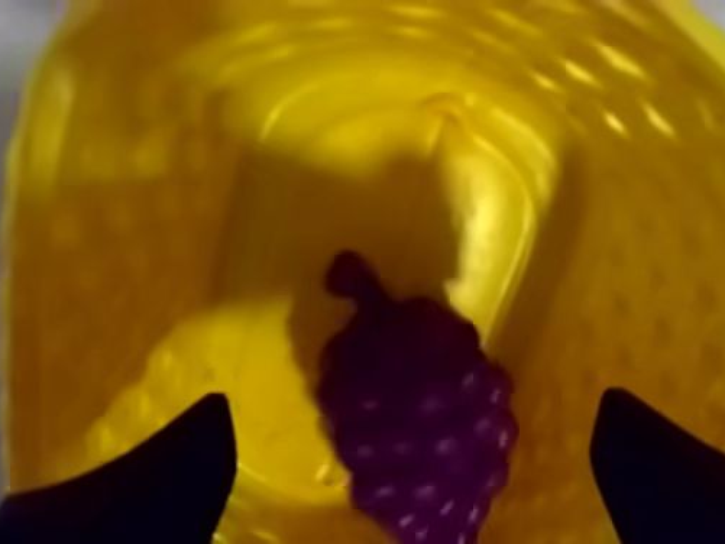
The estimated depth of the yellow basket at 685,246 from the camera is 15 cm.
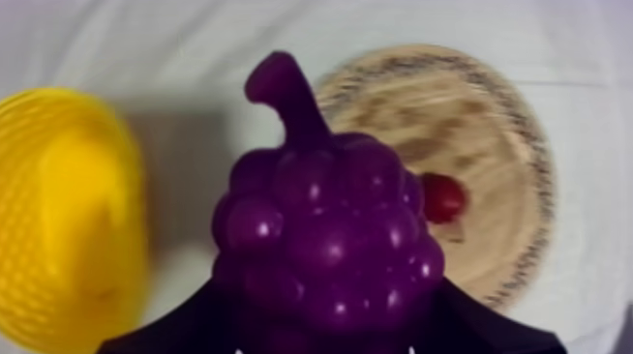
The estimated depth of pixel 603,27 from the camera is 44 cm.
